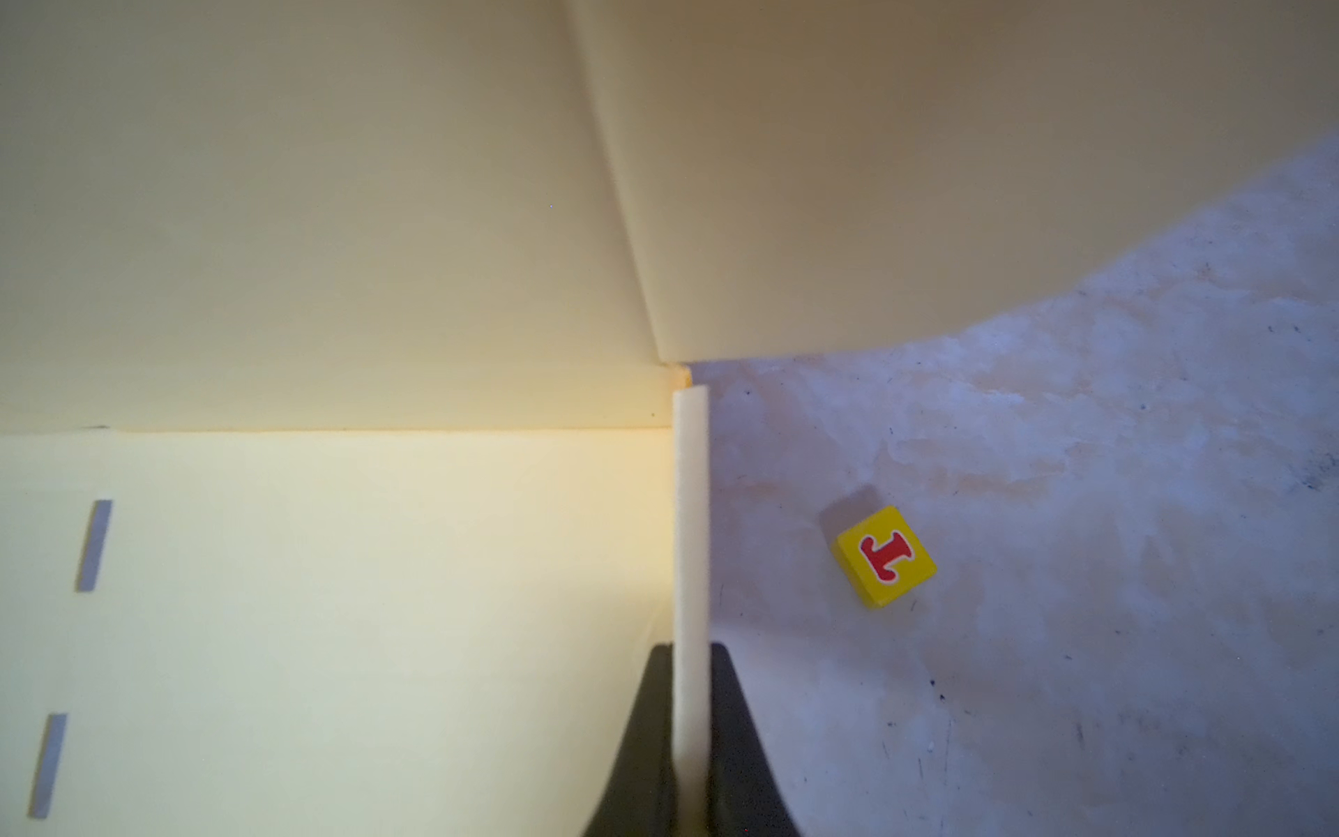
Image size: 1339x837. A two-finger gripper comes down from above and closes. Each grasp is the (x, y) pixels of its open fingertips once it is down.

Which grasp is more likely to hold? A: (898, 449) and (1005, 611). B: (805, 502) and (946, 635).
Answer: B

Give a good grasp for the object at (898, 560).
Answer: [[824, 591], [925, 529]]

